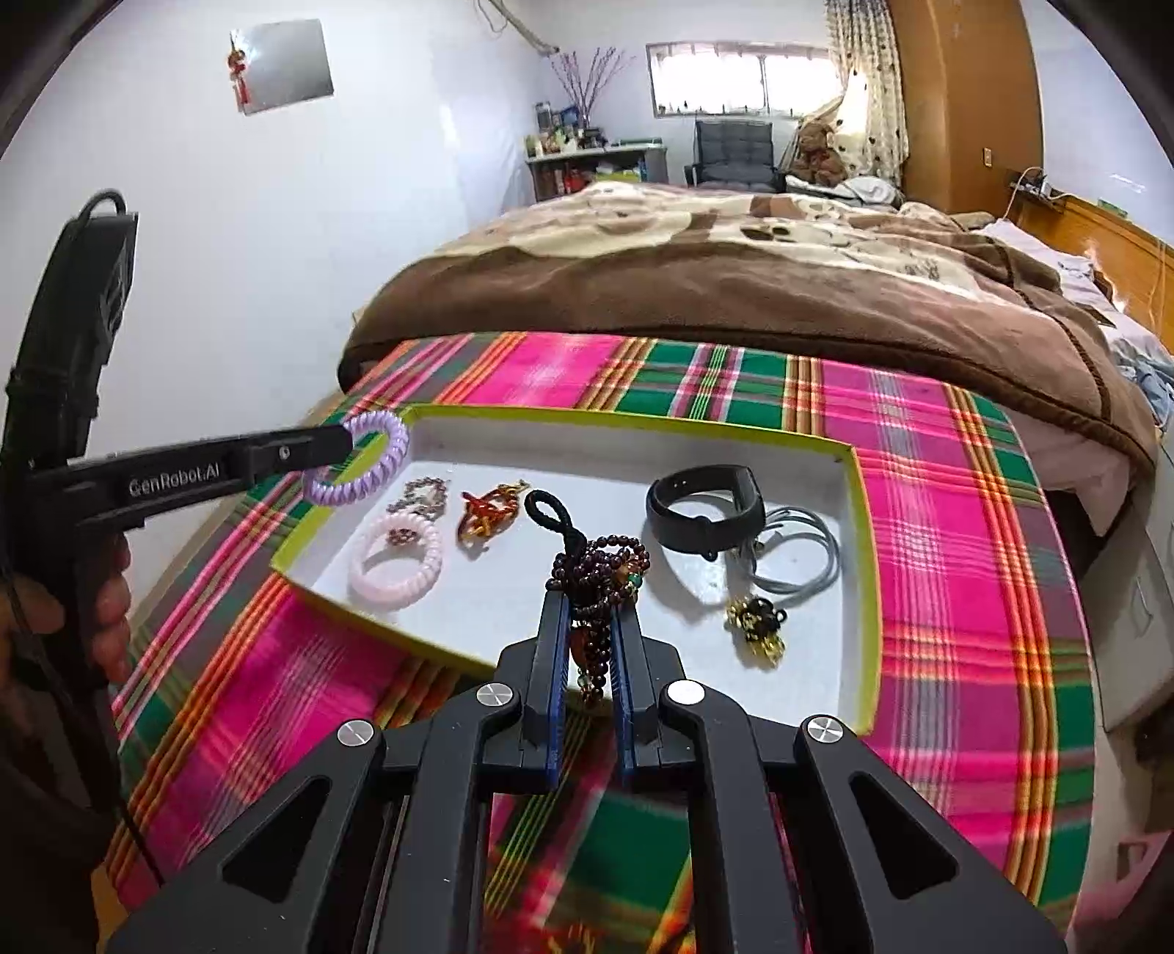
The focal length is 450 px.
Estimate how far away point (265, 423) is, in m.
1.20
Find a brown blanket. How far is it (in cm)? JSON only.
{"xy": [902, 289], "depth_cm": 58.6}
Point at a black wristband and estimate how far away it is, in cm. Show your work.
Pixel: (687, 534)
Edge pixels: (652, 530), (761, 494)
Size in the image = sqrt((761 - 652)**2 + (530 - 494)**2) = 115 px
Physical size ~ 5.1 cm
Depth = focal length * physical size / size in the image = 450 * 5.1 / 115 = 20.0 cm
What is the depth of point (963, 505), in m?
0.20
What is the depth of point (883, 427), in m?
0.26
